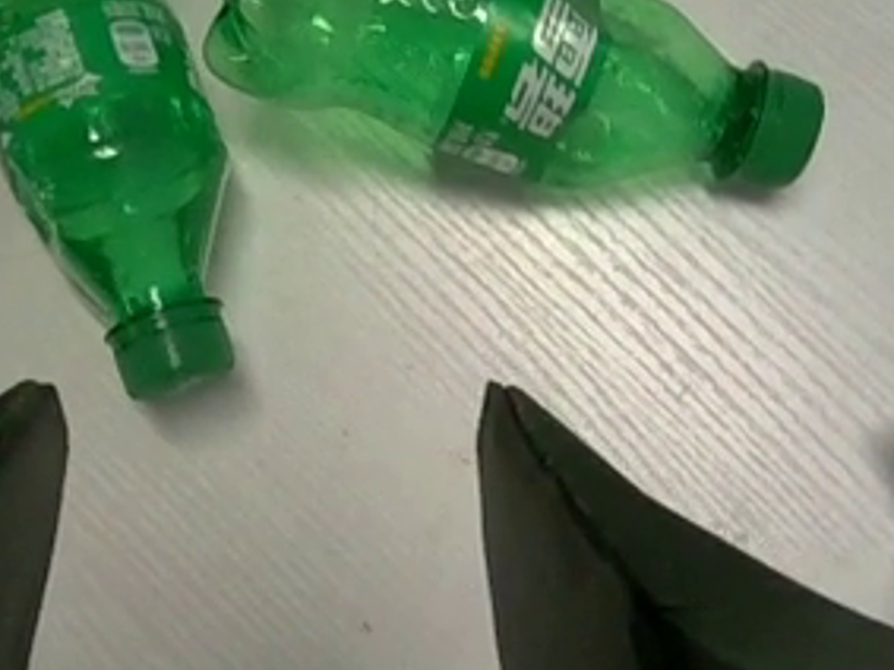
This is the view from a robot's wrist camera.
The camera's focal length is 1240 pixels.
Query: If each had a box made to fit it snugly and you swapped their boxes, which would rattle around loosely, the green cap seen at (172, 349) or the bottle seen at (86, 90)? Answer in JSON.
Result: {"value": "the green cap"}
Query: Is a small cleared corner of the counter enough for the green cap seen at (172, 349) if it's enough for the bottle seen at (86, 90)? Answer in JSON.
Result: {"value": "yes"}
